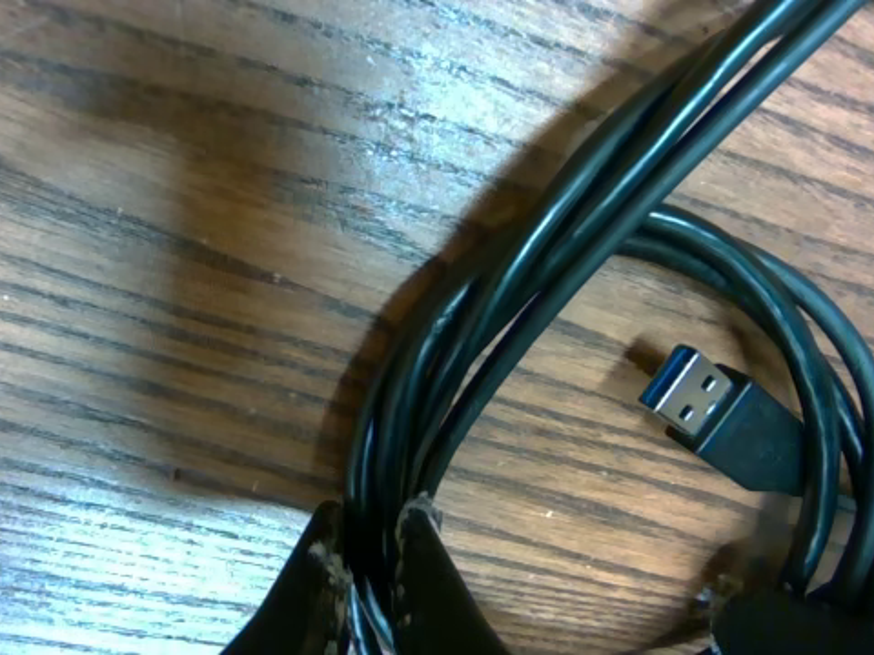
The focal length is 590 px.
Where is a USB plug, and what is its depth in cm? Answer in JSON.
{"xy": [731, 421], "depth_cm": 10.3}
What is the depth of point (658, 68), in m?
0.093
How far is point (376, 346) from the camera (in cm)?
9.7
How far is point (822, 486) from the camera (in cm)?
10.9
